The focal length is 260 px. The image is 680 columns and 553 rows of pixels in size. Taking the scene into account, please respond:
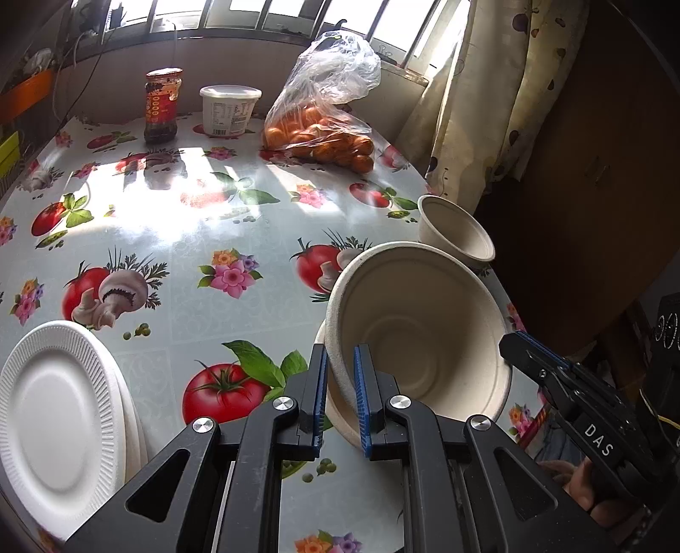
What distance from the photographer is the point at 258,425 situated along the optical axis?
68mm

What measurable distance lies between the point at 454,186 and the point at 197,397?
24.78 inches

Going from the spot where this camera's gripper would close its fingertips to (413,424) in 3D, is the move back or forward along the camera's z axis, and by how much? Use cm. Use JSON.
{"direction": "back", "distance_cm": 6.3}

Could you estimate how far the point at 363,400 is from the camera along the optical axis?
0.08m

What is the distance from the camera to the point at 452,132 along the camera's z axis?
0.48m

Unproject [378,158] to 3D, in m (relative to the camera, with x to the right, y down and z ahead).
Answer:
(0.084, -0.262, 0.492)

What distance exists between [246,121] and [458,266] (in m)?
0.45

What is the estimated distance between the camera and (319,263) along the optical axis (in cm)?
26.8

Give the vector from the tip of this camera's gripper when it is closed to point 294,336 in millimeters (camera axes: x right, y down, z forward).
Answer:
(-35, 8, 77)

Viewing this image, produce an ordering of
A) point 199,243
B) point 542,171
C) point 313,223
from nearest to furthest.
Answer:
point 199,243
point 313,223
point 542,171

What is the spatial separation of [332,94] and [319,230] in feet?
0.83

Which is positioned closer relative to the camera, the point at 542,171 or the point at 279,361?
the point at 279,361

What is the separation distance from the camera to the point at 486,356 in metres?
0.16

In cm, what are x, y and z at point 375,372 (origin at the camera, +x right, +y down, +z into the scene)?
(1.5, 3.5, 9.8)

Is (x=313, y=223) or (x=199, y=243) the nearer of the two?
(x=199, y=243)

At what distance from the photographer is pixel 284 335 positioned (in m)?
0.20

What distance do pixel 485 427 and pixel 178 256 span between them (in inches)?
10.22

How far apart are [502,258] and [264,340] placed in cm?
101.1

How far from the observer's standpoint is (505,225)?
858 millimetres

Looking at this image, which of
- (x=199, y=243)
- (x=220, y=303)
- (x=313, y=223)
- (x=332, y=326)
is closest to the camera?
(x=332, y=326)

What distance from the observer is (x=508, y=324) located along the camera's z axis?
311mm

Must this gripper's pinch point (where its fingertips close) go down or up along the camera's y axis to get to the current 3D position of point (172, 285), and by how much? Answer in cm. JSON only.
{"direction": "up", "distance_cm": 3.4}

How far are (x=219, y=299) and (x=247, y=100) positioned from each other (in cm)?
36.9

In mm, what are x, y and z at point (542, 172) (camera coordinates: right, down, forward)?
(759, -414, 679)

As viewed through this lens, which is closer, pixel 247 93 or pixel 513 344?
pixel 513 344

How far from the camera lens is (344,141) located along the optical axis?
1.286ft

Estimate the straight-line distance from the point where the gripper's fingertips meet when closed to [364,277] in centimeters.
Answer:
4.8
